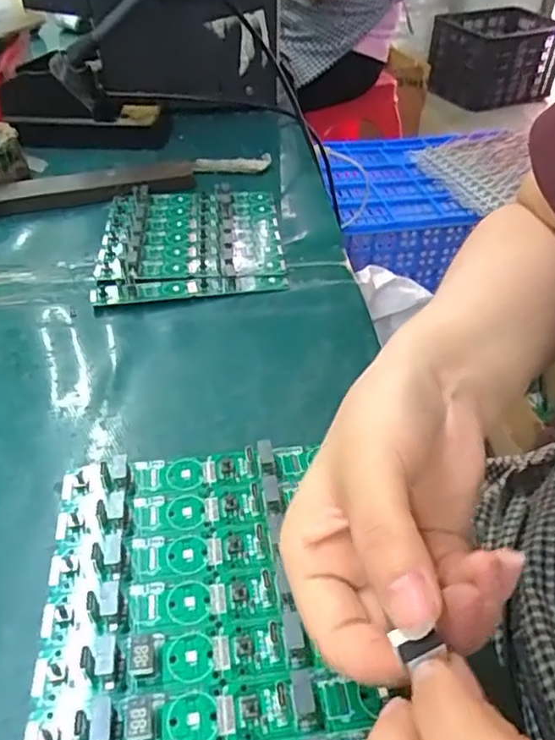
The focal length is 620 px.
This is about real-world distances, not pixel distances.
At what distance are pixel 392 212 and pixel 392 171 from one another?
0.179m

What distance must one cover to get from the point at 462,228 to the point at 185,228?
2.653 ft

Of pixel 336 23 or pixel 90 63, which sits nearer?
pixel 90 63

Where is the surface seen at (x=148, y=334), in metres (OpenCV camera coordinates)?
(-0.085, -0.023, 0.406)

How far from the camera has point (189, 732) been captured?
0.737 feet

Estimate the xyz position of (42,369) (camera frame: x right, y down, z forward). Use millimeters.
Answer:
(-143, -1, 377)

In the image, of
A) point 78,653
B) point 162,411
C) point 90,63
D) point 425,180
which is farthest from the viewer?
point 425,180

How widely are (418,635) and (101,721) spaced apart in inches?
4.78

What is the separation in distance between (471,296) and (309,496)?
0.133 meters

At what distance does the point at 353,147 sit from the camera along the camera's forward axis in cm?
138.4

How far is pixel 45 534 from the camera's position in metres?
0.301

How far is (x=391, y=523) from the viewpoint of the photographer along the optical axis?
7.21 inches

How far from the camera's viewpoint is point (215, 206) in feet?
1.697

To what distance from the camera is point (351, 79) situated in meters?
1.461

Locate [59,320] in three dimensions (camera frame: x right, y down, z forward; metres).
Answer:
(-0.146, -0.034, 0.414)

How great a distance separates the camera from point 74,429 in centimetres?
34.7

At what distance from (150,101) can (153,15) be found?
0.277 feet

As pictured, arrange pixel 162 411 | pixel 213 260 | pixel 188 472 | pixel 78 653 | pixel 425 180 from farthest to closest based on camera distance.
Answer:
pixel 425 180, pixel 213 260, pixel 162 411, pixel 188 472, pixel 78 653

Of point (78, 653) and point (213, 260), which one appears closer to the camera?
point (78, 653)

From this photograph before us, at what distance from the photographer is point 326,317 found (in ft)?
1.367

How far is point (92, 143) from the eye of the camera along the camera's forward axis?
61.0 centimetres

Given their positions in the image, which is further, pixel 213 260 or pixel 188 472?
pixel 213 260

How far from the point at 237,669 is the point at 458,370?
144mm
